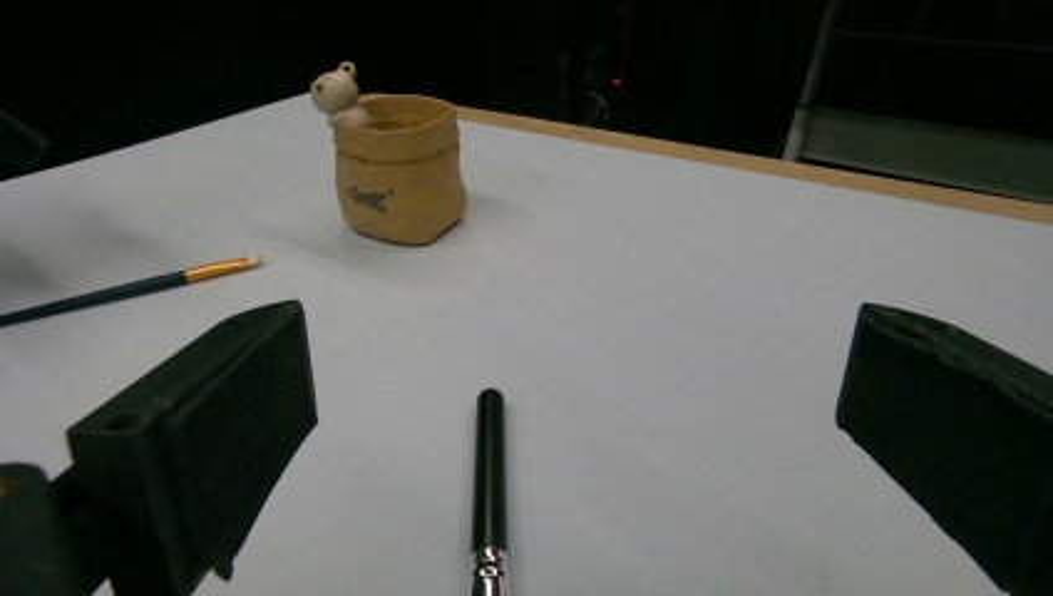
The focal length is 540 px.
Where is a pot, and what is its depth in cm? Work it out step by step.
Position in the image: (398, 175)
Endpoints: (335, 173), (457, 166)
Size in pixels = sqrt((457 - 335)^2 + (173 - 166)^2) = 122 px
Real size: about 7.6 cm
Depth = focal length * real size / size in pixels = 540 * 7.6 / 122 = 33.6 cm
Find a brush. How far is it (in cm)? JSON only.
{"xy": [137, 289], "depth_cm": 31.0}
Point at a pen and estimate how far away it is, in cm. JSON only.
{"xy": [488, 485], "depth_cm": 18.6}
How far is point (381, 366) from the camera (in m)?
0.256
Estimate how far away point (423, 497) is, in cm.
19.6
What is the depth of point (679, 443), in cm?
21.3
